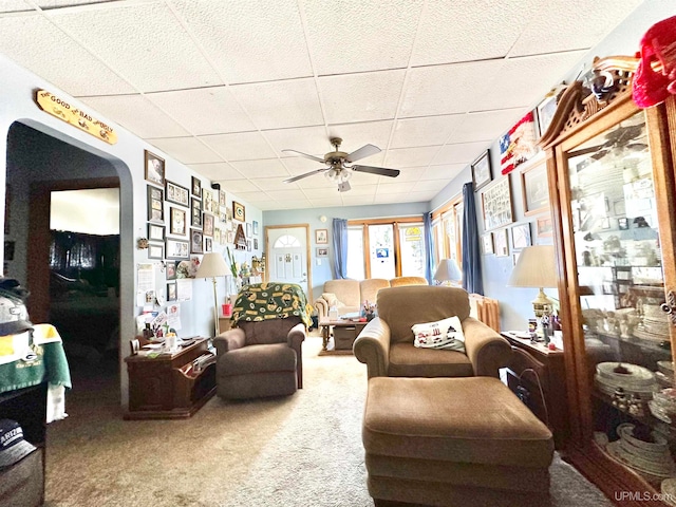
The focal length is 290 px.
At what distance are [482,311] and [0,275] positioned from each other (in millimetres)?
4037

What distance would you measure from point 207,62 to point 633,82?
208 centimetres

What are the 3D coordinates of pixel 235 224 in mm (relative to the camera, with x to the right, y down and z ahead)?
(-1727, -487, 4941)

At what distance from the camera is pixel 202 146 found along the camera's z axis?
2.97m

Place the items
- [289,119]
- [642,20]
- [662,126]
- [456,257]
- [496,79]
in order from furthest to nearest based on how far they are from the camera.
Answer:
[456,257], [289,119], [496,79], [642,20], [662,126]

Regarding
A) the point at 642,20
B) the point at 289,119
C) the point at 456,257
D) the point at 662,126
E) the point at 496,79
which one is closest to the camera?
the point at 662,126

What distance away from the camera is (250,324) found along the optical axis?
3.13 metres

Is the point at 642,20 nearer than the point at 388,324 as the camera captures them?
Yes

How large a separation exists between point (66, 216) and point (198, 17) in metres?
2.71

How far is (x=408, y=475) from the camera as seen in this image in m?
1.27

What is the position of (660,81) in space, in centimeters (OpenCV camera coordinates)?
(111, -59, 101)

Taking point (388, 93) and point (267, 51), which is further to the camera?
point (388, 93)

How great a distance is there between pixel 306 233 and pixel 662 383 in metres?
5.56

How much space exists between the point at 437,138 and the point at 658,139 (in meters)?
2.09

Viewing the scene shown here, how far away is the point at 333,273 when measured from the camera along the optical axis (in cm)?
626

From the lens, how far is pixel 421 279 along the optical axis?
17.9 ft

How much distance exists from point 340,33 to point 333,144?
4.50 ft

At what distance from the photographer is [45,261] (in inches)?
110

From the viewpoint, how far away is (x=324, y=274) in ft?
20.7

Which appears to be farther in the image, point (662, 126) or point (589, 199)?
point (589, 199)

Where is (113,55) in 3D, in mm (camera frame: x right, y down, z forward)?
(-1298, -1145, 1704)

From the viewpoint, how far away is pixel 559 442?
170 cm

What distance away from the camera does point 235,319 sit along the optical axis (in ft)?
10.3
